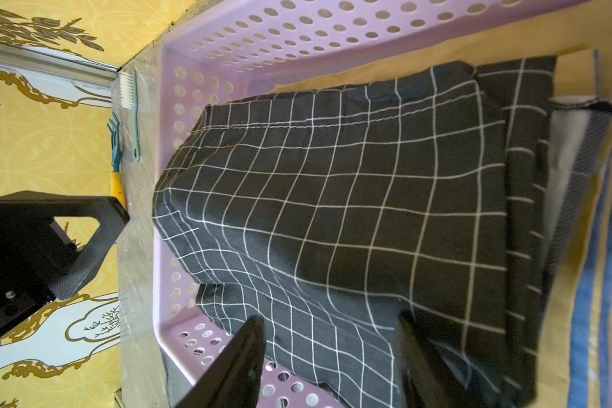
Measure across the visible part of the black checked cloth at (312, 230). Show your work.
True span ≈ 21.6 cm
Edge pixels: (158, 229), (540, 232)
Span in pixels = √((540 - 158)² + (232 - 229)²) = 382 px
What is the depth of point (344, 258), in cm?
10.9
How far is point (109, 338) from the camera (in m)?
0.617
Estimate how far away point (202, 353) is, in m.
0.214
